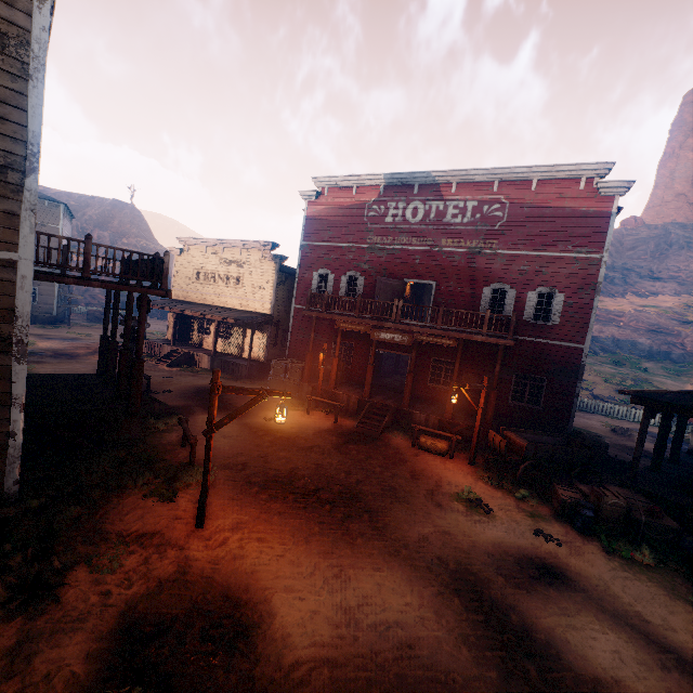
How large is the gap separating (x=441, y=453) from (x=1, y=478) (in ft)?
40.3

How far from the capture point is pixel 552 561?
790 centimetres

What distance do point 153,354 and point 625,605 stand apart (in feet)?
89.7

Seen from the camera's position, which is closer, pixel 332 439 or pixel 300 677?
pixel 300 677

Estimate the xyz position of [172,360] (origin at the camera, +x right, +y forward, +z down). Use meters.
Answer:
(-11.27, 22.47, 0.88)

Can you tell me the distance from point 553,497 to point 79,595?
11.8m

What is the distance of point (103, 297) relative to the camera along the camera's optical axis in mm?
48406

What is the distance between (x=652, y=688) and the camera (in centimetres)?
521

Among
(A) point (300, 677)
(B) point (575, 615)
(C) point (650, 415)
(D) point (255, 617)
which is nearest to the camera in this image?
(A) point (300, 677)

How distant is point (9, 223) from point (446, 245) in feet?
55.2

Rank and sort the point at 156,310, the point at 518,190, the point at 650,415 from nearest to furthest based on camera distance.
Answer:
the point at 650,415 < the point at 518,190 < the point at 156,310

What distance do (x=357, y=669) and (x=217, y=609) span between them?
2.32 metres

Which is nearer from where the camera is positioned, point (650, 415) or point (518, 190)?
point (650, 415)

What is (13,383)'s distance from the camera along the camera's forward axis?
17.8ft

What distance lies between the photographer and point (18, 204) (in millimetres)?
5176

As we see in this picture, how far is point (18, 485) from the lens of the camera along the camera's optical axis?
227 inches

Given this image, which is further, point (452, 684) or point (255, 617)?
point (255, 617)

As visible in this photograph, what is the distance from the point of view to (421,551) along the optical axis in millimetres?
7594

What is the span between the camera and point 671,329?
43.1m

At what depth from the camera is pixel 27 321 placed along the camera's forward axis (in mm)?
5434

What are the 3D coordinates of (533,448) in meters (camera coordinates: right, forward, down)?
(6.05, 11.22, 3.31)

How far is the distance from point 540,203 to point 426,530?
1535 cm

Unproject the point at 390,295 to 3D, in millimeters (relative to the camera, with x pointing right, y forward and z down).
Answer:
(2381, 18812, -2792)
